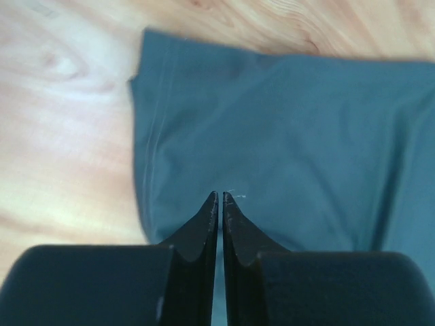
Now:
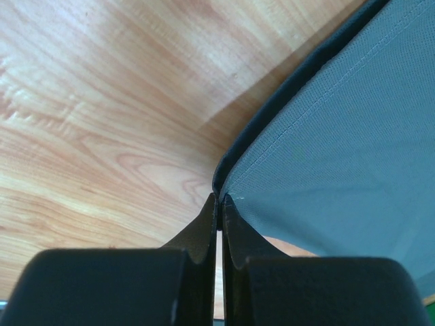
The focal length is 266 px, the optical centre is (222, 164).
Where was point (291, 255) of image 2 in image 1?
on the gripper
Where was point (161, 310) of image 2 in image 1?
on the gripper
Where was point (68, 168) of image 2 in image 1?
out of view
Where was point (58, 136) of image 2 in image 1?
out of view
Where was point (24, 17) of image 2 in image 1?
out of view
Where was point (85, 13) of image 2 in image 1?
out of view
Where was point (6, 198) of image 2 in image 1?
out of view
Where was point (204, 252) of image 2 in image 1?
on the gripper
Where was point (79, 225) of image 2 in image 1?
out of view
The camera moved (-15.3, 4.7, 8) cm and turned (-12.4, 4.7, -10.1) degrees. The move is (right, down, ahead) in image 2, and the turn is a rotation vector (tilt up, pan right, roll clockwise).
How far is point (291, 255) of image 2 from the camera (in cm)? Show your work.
Match in image 1: it moves with the camera, so can't triangulate
Depth by eye ≈ 3.2 cm
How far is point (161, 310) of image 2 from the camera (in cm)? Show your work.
Match in image 1: it moves with the camera, so can't triangulate
Depth by eye ≈ 2.9 cm
